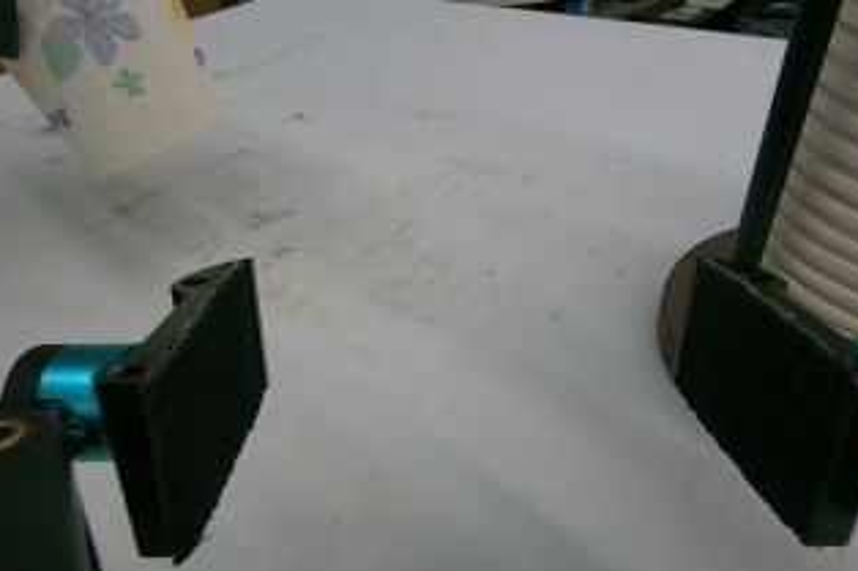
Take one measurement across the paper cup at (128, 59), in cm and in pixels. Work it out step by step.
Physical size ≈ 5.3 cm
Edge pixels: (34, 100), (190, 33)
Apparent size = √((190 - 34)² + (100 - 33)²) = 170 px
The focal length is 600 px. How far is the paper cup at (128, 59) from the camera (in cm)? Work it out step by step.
Depth = focal length · physical size / apparent size = 600 · 5.3 / 170 = 18.7 cm
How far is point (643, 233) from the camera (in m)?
0.221
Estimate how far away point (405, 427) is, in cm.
16.2
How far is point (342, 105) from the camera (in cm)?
35.2
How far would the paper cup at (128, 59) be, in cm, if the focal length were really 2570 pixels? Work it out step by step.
Depth = focal length · physical size / apparent size = 2570 · 5.3 / 170 = 80.1 cm
